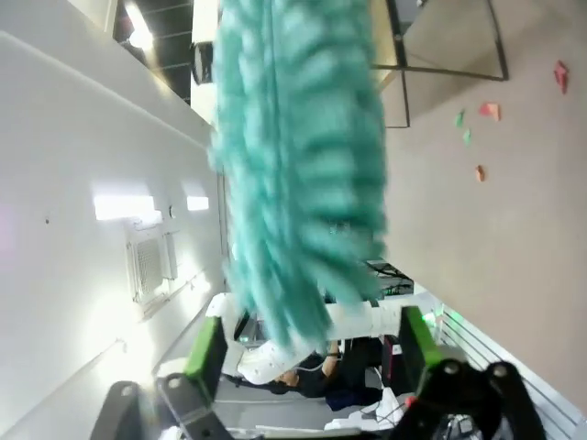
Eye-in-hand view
From the viewpoint of this photo, the surface at <29, 237> is 1.6 meters away.
The distance from the camera to the surface at <158, 291> is 3.3 meters.
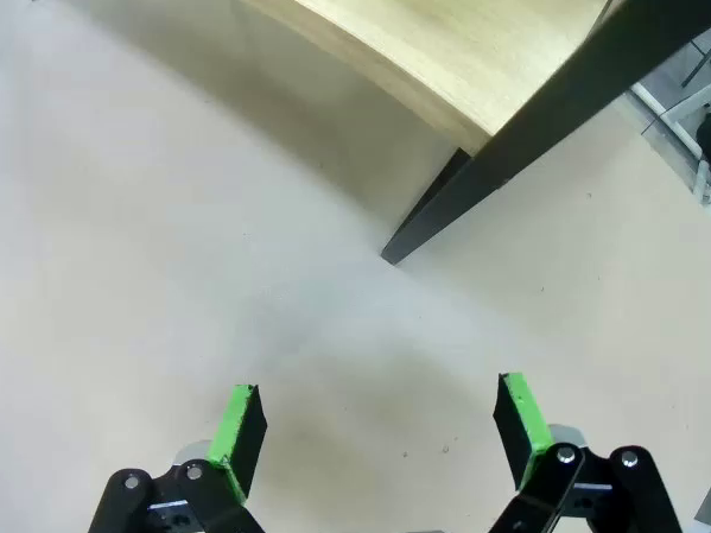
From the viewpoint of this photo, the surface at <528, 266> is 0.3 meters away.
The distance from the camera to the surface at <39, 281> is 0.2 meters.
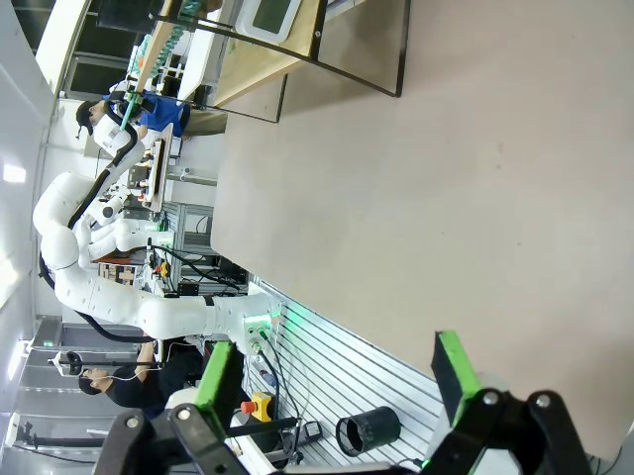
From the viewpoint of this photo, the surface at <78, 71> is 3.9 meters away.
The distance from the camera to the surface at <619, 324> is 0.2 meters.
